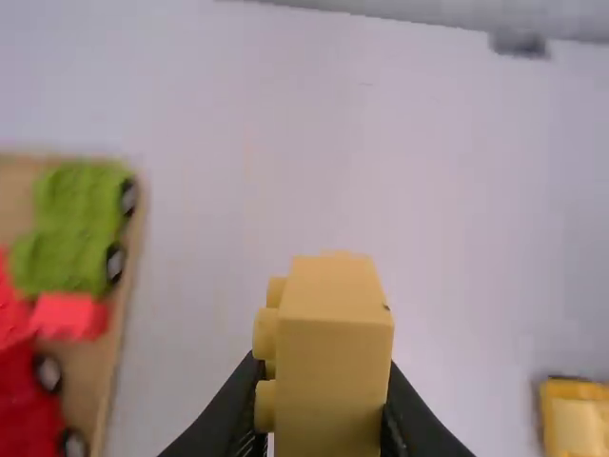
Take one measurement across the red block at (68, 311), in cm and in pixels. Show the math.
Physical size ≈ 2.7 cm
Edges: (68, 293), (68, 339)
Size in the image = 339 - 293 = 46 px
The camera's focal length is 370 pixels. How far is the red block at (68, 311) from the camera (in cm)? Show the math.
Distance = focal length * physical size / size in the image = 370 * 2.7 / 46 = 21.7 cm
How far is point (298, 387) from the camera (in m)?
0.063
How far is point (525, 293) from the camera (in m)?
0.297
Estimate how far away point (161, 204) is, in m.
0.285
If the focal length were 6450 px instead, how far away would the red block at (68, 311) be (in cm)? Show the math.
Distance = focal length * physical size / size in the image = 6450 * 2.7 / 46 = 378.6 cm
